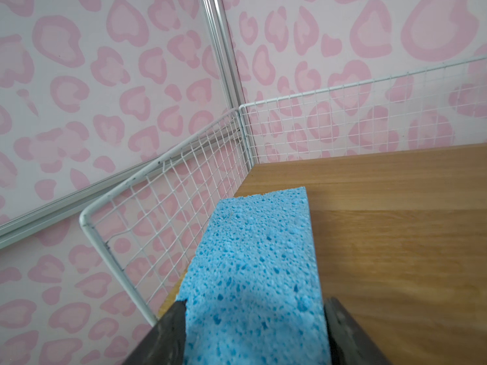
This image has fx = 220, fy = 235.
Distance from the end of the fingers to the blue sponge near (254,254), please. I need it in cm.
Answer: 3.9 centimeters in a straight line.
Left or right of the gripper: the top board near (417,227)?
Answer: It's right for the top board near (417,227).
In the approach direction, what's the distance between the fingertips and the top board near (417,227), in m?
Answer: 0.048 meters from the fingertips.
